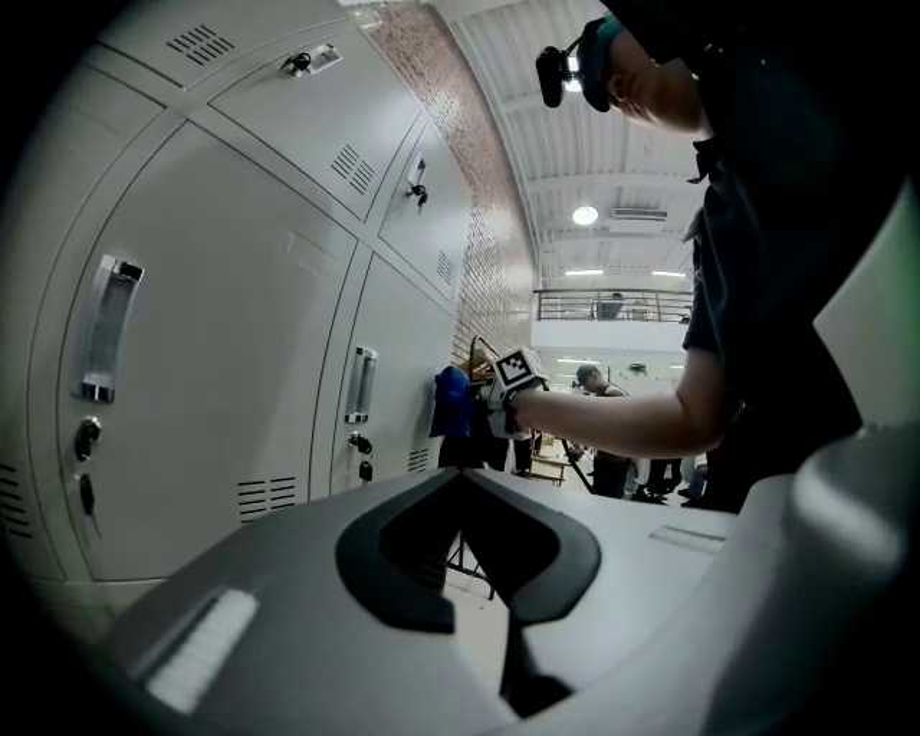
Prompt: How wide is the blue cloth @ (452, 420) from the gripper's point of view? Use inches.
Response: 2.8 inches.

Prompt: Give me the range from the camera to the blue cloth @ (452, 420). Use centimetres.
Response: 42.7 centimetres.

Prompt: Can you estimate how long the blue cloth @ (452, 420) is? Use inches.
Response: 5.6 inches.

